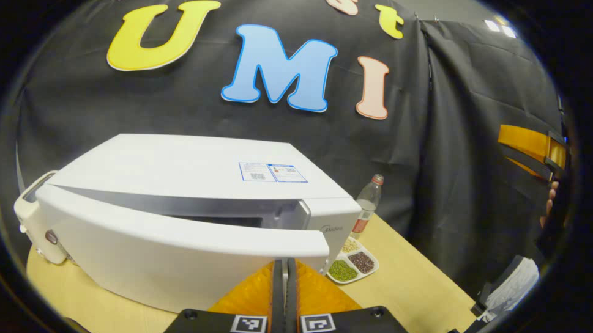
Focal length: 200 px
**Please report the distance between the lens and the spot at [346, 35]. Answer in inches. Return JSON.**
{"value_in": 23.0}

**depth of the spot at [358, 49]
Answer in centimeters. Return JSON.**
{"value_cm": 62.8}

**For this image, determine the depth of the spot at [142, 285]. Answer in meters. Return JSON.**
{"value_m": 0.123}

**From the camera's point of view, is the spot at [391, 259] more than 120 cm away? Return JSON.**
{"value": false}

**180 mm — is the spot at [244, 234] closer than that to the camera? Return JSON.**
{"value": true}

